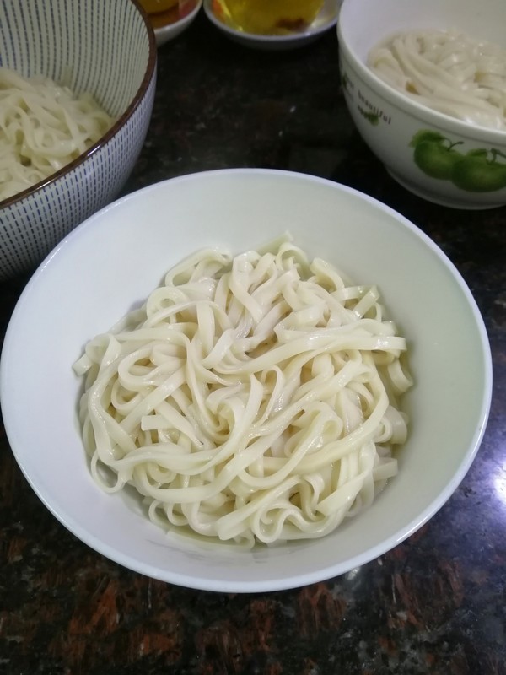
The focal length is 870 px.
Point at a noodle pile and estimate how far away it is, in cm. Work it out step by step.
Pixel: (249, 397)
Endpoints: (82, 418), (408, 377)
Size in the image = √((408 − 82)² + (418 − 377)²) = 329 px
True size ≈ 12.5 cm
Depth = focal length × true size / size in the image = 870 × 12.5 / 329 = 33.1 cm
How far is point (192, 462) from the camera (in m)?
0.315
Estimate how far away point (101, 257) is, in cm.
34.3
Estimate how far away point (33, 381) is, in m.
0.312
